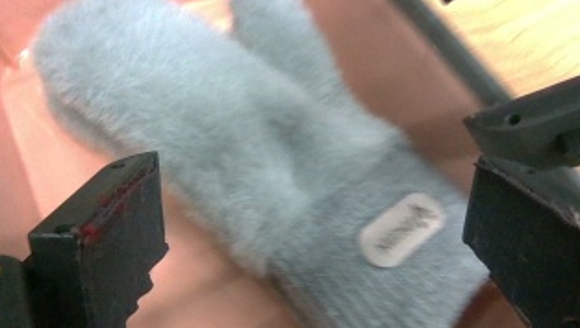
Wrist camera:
> How far does the grey fluffy mitten at (256,145) lie from the point of view of this shot? Answer in a sentence.
The distance between the lens and the grey fluffy mitten at (256,145) is 14.7 cm.
> The spot at (330,219) or the spot at (62,143), farther from camera? Answer in a sentence.
Comparing how far the spot at (330,219) and the spot at (62,143) are from the camera, the farther is the spot at (62,143).
> What depth would a depth sensor at the camera report for the small white label at (403,228)? Answer in a sentence.
From the lens, the small white label at (403,228) is about 14.3 cm away.
> Is the spot at (434,247) nearer the camera than the spot at (202,284) is?
Yes
> Could you estimate how far the spot at (382,234) is from the camera? Answer in a sentence.
From the lens, the spot at (382,234) is about 14.1 cm away.
> what depth is the spot at (412,230) at
Tell me briefly.
The camera depth at the spot at (412,230) is 14.3 cm.
> I'm wondering how far the spot at (434,247) is from the grey fluffy mitten at (256,145). Answer in a sentence.
The 3D distance between the grey fluffy mitten at (256,145) and the spot at (434,247) comes to 7.2 cm.
